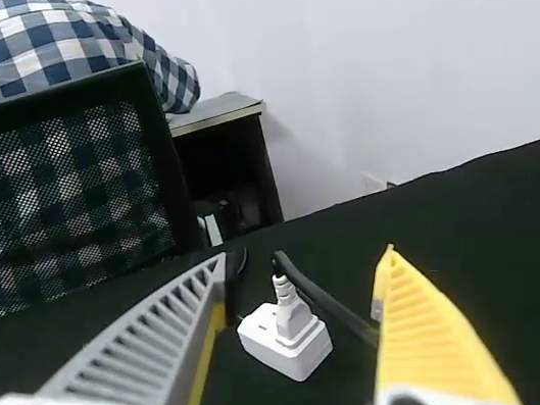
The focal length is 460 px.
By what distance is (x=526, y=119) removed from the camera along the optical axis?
912 millimetres

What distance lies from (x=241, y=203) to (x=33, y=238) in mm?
1106

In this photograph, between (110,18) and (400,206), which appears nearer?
(400,206)

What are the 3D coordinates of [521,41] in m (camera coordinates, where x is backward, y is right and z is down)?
(-0.856, 0.457, -0.294)

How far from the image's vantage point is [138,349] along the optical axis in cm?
9.0

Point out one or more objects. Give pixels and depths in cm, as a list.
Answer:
- socket [282,346]: 23.9 cm
- two-prong plug [288,313]: 23.2 cm

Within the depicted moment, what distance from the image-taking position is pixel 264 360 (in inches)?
10.05

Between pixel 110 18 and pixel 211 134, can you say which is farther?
pixel 211 134

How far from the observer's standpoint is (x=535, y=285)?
27.5 centimetres

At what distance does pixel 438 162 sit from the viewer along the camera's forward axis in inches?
48.33

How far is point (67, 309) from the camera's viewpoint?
0.373 metres

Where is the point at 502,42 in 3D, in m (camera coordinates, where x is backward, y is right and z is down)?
(-0.896, 0.444, -0.307)

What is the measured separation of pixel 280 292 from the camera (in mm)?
229

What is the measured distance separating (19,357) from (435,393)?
1.073 ft

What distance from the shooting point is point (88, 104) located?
50.3 cm

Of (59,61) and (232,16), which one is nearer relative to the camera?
(59,61)

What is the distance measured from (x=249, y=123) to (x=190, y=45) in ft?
1.155

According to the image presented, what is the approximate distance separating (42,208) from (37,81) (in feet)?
0.508
